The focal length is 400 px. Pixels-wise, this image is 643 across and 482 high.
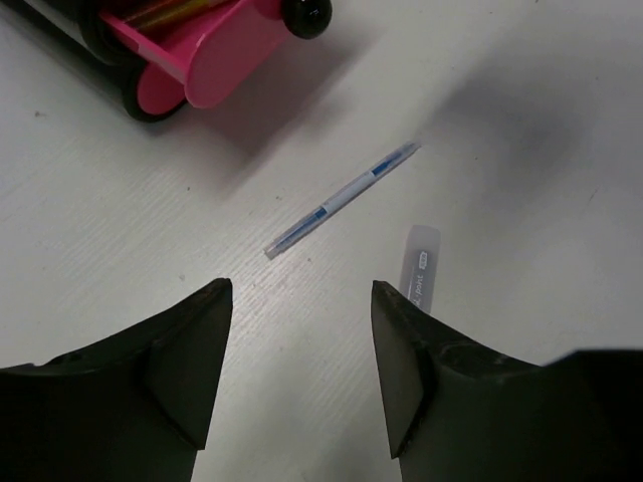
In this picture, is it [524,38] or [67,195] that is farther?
[524,38]

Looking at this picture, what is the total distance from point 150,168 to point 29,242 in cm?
9.7

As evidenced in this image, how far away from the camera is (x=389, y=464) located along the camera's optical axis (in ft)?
0.806

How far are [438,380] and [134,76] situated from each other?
267 mm

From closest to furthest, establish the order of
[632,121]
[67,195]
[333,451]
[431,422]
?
1. [431,422]
2. [333,451]
3. [67,195]
4. [632,121]

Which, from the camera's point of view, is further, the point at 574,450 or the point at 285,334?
the point at 285,334

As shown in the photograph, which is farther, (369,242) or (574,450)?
(369,242)

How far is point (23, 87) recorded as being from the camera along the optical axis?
311 millimetres

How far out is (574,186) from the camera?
31.7cm

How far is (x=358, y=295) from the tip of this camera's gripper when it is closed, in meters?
0.135

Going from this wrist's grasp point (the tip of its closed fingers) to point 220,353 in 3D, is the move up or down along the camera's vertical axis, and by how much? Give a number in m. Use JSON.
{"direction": "down", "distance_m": 0.020}

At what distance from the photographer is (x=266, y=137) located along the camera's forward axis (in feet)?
1.026

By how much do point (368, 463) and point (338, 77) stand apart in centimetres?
29.4

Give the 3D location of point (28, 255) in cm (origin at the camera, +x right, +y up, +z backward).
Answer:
(-19.8, -0.7, -27.1)

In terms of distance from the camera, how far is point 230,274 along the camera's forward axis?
0.277 metres

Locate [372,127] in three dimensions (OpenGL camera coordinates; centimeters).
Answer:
(4.8, 9.6, -32.2)

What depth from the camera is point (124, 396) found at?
0.067 m

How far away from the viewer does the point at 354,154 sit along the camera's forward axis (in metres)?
0.313

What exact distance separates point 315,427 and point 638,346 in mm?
237

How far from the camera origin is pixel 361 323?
0.272 metres

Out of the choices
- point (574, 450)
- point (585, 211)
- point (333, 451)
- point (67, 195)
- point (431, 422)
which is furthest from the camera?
point (585, 211)

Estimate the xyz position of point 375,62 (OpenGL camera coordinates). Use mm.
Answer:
(54, 159, -343)

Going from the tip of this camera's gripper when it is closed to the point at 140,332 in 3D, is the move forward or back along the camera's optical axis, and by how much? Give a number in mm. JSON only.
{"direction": "back", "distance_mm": 58}

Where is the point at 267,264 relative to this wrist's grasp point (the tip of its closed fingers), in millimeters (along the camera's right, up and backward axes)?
(-27, 3, -131)

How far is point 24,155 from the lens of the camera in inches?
11.57

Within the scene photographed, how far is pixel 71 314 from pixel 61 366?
22.7 cm

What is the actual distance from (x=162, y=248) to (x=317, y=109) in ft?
0.541
